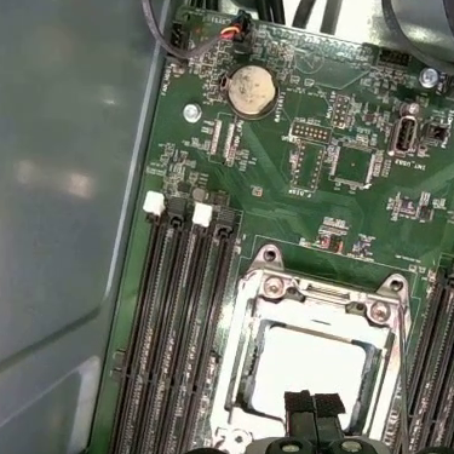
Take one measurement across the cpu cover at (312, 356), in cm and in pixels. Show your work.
Actual size: about 7.9 cm
Opposite edges: (225, 336), (400, 378)
Apparent size = sqrt((400 - 225)^2 + (378 - 336)^2) = 180 px
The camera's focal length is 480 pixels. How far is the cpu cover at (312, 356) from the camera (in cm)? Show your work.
Depth = focal length * actual size / apparent size = 480 * 7.9 / 180 = 21.1 cm
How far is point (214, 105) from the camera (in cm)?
20.6
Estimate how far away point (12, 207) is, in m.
0.129
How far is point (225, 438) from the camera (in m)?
0.213
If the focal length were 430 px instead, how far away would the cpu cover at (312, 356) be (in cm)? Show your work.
Depth = focal length * actual size / apparent size = 430 * 7.9 / 180 = 18.9 cm
